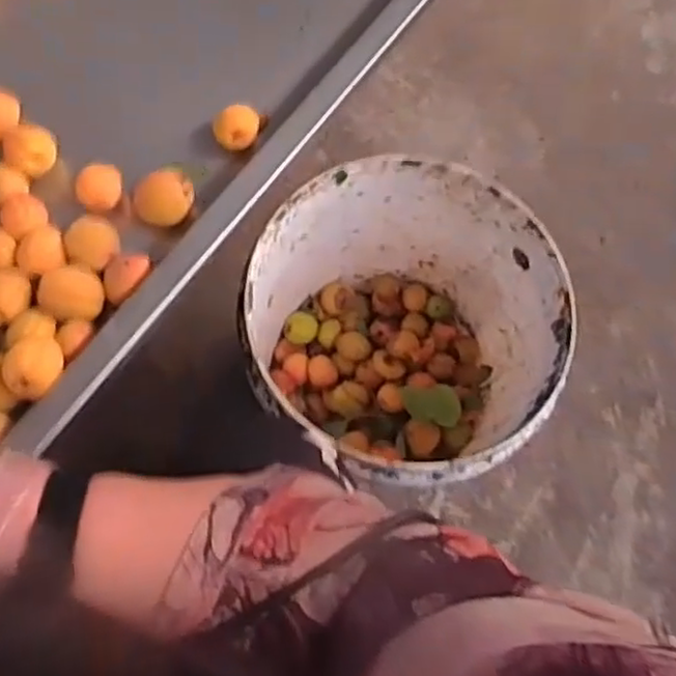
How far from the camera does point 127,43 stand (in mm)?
695

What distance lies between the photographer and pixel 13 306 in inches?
21.84

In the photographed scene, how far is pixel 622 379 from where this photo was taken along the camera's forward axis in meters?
1.00

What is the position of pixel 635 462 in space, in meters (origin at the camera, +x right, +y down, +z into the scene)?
(0.371, 0.154, 0.952)

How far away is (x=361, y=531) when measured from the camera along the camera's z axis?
1.255 ft

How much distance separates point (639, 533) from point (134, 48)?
80.2 cm

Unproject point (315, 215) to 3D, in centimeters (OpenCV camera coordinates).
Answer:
(-2.4, -12.8, 73.9)

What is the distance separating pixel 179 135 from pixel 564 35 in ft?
2.77

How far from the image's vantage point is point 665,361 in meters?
1.00

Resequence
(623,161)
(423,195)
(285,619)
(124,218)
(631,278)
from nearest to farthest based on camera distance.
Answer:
(285,619) < (124,218) < (423,195) < (631,278) < (623,161)

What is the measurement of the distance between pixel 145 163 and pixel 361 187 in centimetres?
22.1

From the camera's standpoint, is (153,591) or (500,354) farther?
(500,354)

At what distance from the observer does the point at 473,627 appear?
30.2cm

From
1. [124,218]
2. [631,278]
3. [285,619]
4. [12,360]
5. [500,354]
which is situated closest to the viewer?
[285,619]

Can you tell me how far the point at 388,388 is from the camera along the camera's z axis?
0.89 meters

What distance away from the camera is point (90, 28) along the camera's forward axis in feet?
2.28

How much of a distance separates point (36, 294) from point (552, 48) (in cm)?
101.3

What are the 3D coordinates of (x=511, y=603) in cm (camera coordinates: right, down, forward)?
(7.0, 10.8, 31.3)

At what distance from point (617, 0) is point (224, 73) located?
0.85 meters

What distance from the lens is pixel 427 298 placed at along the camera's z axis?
3.039 ft

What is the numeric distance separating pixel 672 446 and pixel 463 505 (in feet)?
0.89

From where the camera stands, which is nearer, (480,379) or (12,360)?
(12,360)

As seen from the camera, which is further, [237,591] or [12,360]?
[12,360]
